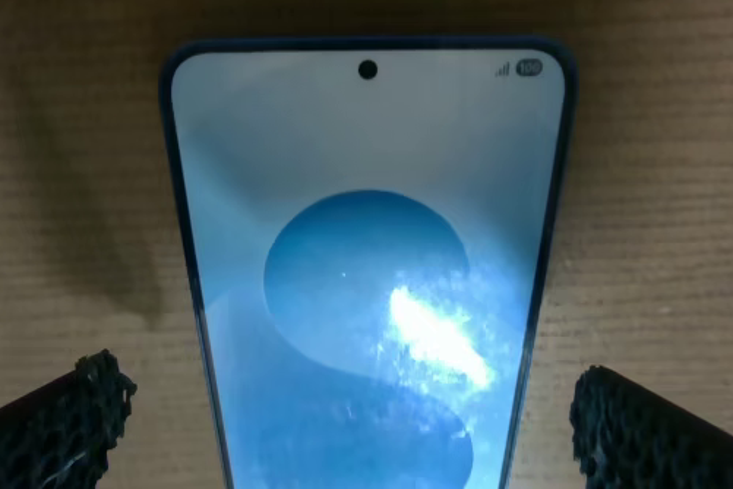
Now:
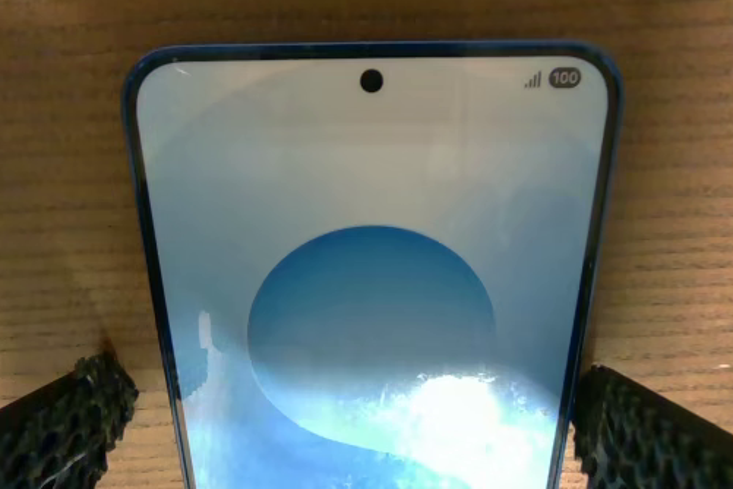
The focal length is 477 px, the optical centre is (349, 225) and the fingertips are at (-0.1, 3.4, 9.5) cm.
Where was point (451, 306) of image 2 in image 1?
[435, 258]
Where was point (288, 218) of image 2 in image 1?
[295, 186]
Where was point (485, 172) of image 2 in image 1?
[462, 146]
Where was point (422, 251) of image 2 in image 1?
[410, 212]
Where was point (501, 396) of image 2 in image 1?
[474, 333]
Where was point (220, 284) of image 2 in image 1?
[239, 241]
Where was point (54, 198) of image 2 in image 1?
[99, 168]
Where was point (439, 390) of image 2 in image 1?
[423, 328]
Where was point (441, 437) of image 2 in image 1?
[426, 366]
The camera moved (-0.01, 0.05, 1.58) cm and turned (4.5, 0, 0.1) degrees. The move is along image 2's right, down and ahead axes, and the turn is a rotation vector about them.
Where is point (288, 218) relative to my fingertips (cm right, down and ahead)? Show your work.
Match in image 1: (295, 186)
Lens distortion: small
With the camera's turn undone = (295, 186) rotated by (-4.5, 0, -0.1) degrees = (295, 224)
Parallax in x = 295 − 288 = 7 px, too small to triangulate
Depth ≈ 7.8 cm
Right of the camera = (x − centre x) × depth ÷ focal length = (288 − 349) × 7.8 ÷ 477 = -1.0 cm
Down from the camera = (y − centre y) × depth ÷ focal length = (218 − 225) × 7.8 ÷ 477 = -0.1 cm
From the fingertips = (right, down, depth) − fingertips = (-1.0, -0.1, 7.8) − (-0.1, 3.4, 9.5) = (-0.9, -3.5, -1.7) cm
Between the fingers? no
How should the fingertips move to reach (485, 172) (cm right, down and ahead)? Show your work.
Match in image 1: (462, 146)
Lens distortion: small
With the camera's turn undone = (462, 146) rotated by (-4.5, 0, -0.1) degrees = (461, 184)
Parallax in x = 461 − 485 = -24 px
Pixels from centre = 461 − 349 = 112 px
Depth = (focal length × move right − pixels from centre × move ahead) ÷ parallax = (477 × (-0.01) − 112 × 1.58) ÷ (-24) = (-4.77 − 176.96) ÷ (-24) = -181.73 ÷ (-24) = 7.6 cm
Right of the camera = (x − centre x) × depth ÷ focal length = (485 − 349) × 7.6 ÷ 477 = 2.2 cm
Down from the camera = (y − centre y) × depth ÷ focal length = (172 − 225) × 7.6 ÷ 477 = -0.8 cm
From the fingertips = (right, down, depth) − fingertips = (2.2, -0.8, 7.6) − (-0.1, 3.4, 9.5) = (2.3, -4.2, -1.9) cm
Between the fingers? no
